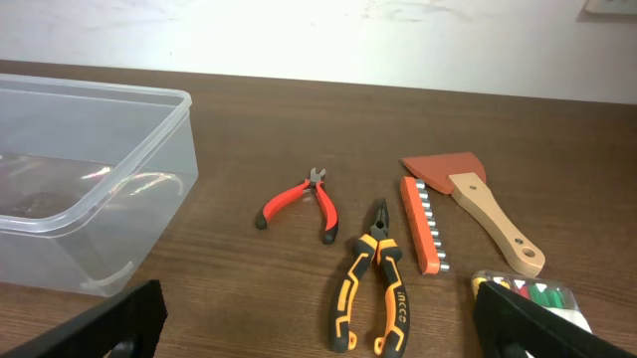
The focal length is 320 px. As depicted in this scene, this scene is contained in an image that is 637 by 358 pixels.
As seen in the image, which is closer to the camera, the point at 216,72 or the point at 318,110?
the point at 318,110

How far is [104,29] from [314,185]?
53.8cm

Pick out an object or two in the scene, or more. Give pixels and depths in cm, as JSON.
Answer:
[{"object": "pliers", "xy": [395, 294], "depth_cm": 24.3}]

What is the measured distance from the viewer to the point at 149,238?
0.29m

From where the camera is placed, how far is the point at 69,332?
0.205 ft

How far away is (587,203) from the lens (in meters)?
0.36

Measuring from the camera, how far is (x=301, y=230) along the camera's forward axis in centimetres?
31.6

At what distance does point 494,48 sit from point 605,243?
1.185 ft

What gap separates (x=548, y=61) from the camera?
541 millimetres

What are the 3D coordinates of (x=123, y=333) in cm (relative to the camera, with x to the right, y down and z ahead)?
(-4.6, 3.7, 7.6)

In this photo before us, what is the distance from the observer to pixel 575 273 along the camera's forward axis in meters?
0.28

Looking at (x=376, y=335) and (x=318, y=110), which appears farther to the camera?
(x=318, y=110)

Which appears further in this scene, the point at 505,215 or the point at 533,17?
the point at 533,17

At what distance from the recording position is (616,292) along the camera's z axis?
27.2 cm

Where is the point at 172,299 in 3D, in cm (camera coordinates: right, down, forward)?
(-11.4, 9.7, 25.6)

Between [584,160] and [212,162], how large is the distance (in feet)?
1.60

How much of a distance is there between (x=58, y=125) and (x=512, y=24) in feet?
2.15

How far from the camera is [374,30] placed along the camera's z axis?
0.55 meters
